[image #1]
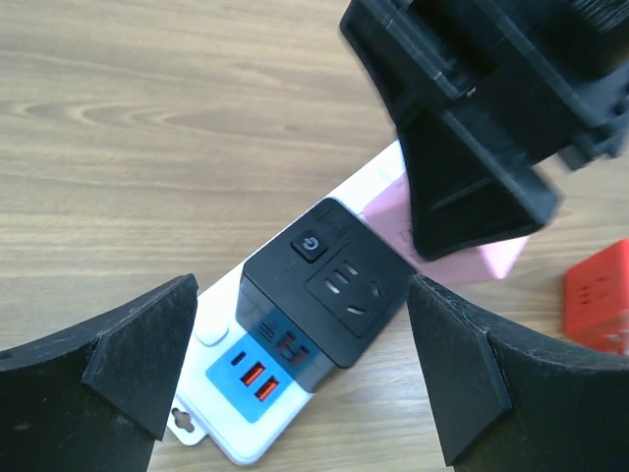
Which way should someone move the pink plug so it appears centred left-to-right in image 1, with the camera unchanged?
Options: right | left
left
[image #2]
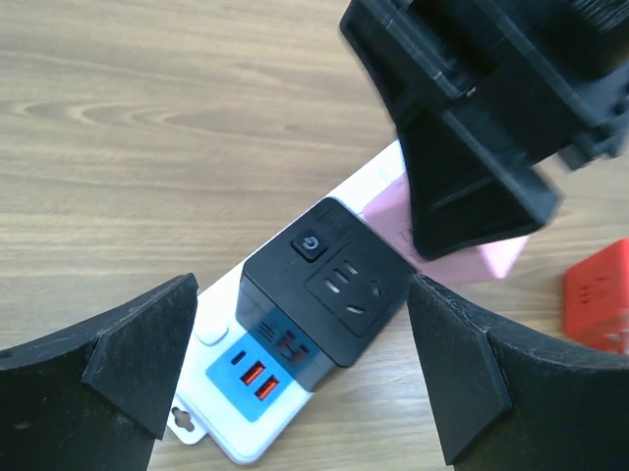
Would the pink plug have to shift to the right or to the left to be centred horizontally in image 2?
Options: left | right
left
